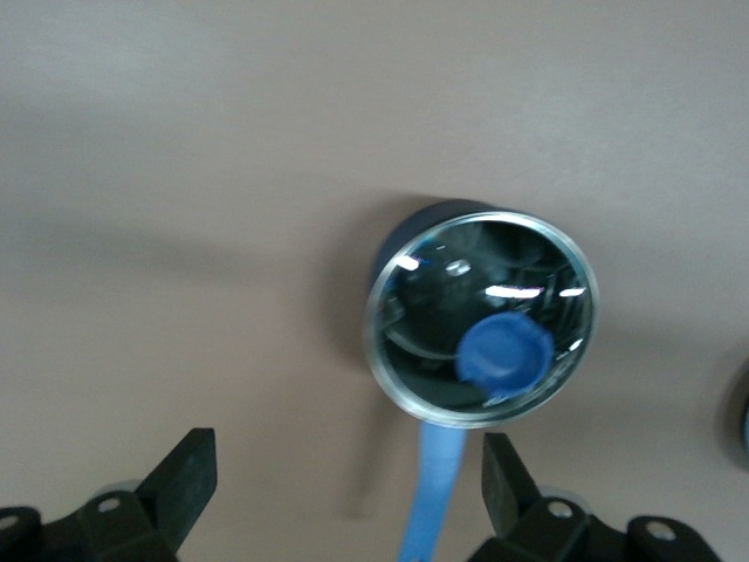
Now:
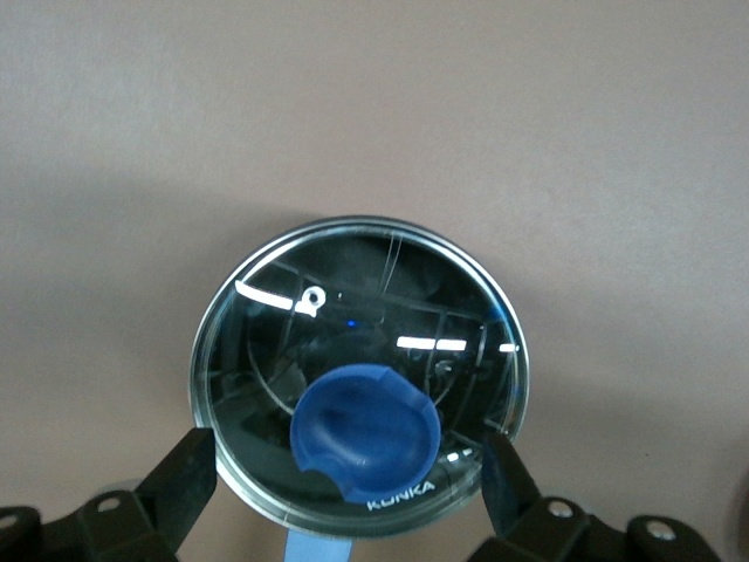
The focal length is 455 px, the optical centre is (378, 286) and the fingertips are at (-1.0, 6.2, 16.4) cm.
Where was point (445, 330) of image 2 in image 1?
[525, 282]
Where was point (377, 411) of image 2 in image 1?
[510, 342]
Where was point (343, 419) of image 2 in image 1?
[489, 348]
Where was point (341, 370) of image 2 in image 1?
[490, 318]
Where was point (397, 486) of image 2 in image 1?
[523, 386]
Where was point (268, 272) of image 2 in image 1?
[421, 250]
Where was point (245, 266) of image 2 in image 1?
[404, 246]
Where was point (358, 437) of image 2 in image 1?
[498, 359]
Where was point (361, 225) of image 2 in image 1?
[486, 215]
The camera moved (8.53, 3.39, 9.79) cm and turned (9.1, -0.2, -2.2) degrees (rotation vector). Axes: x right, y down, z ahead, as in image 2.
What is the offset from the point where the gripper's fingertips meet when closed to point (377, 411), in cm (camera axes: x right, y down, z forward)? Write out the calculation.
Match in image 1: (510, 342)
Lens distortion: small
With the camera's turn undone = (510, 342) rotated by (-9.1, 0.2, 2.2) degrees = (513, 423)
Parallax in x = 513 - 377 = 136 px
Pixels from centre = 513 - 378 = 135 px
Depth = (focal length * move right - pixels from centre * move ahead) / parallax = (455 * 8.53 - 135 * 9.79) / 136 = (3881.15 - 1321.65) / 136 = 2559.5 / 136 = 18.8 cm
Right of the camera = (x - centre x) * depth / focal length = (377 - 378) * 18.8 / 455 = 0.0 cm
Down from the camera = (y - centre y) * depth / focal length = (411 - 286) * 18.8 / 455 = 5.2 cm
From the fingertips = (right, down, depth) - fingertips = (0.0, 5.2, 18.8) - (-1.0, 6.2, 16.4) = (1.0, -1.0, 2.4) cm
Between the fingers? no
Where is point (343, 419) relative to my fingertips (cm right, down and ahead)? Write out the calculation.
Match in image 1: (489, 348)
Lens distortion: small
With the camera's turn undone = (489, 348) rotated by (-9.1, 0.2, 2.2) degrees = (491, 428)
Parallax in x = 491 - 343 = 148 px
Pixels from centre = 491 - 378 = 113 px
Depth = (focal length * move right - pixels from centre * move ahead) / parallax = (455 * 8.53 - 113 * 9.79) / 148 = (3881.15 - 1106.27) / 148 = 2774.88 / 148 = 18.7 cm
Right of the camera = (x - centre x) * depth / focal length = (343 - 378) * 18.7 / 455 = -1.4 cm
Down from the camera = (y - centre y) * depth / focal length = (419 - 286) * 18.7 / 455 = 5.5 cm
From the fingertips = (right, down, depth) - fingertips = (-1.4, 5.5, 18.7) - (-1.0, 6.2, 16.4) = (-0.4, -0.7, 2.3) cm
Between the fingers? no
